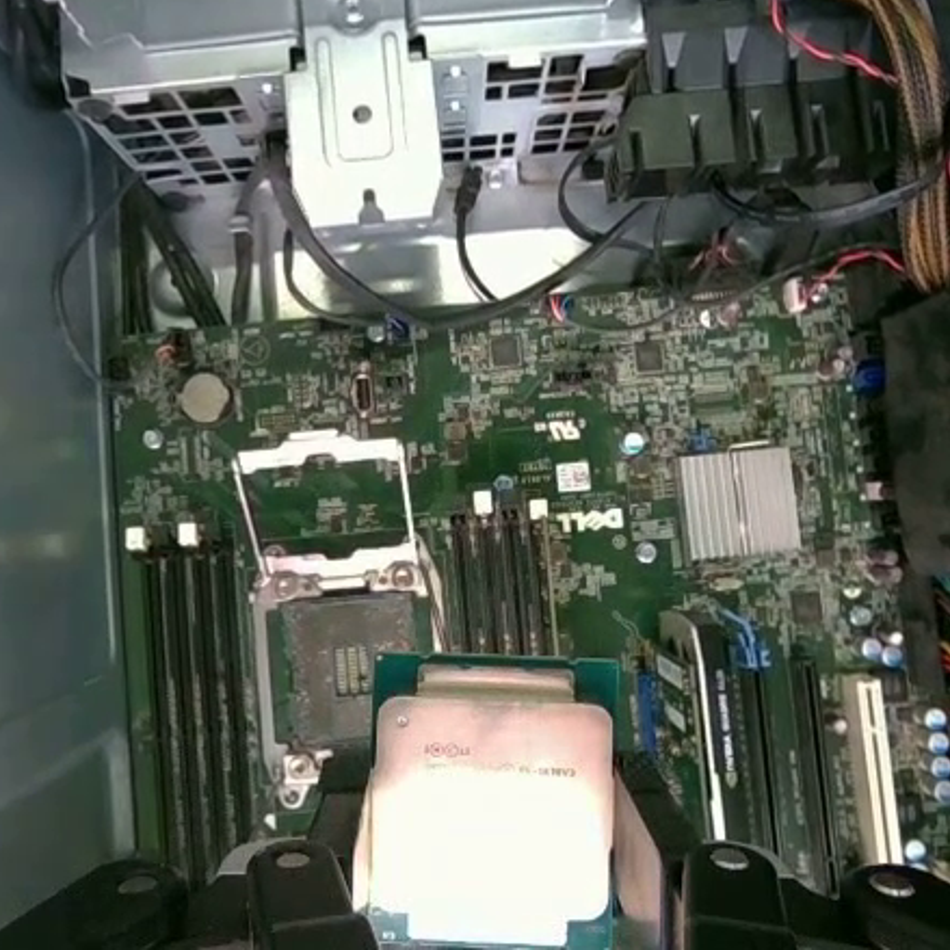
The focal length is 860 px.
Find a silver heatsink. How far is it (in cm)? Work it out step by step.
Position in the image: (739, 494)
Endpoints: (685, 509), (794, 497)
Size in the image = sqrt((794 - 685)^2 + (509 - 497)^2) = 110 px
Real size: about 4.4 cm
Distance = focal length * real size / size in the image = 860 * 4.4 / 110 = 34.4 cm
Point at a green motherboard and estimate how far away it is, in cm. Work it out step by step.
Position in the image: (648, 500)
Endpoints: (123, 630), (899, 585)
Size in the image = sqrt((899 - 123)^2 + (630 - 585)^2) = 777 px
Real size: about 30.9 cm
Distance = focal length * real size / size in the image = 860 * 30.9 / 777 = 34.2 cm
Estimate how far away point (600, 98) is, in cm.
31.8
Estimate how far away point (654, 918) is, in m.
0.114
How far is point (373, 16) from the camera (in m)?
0.279
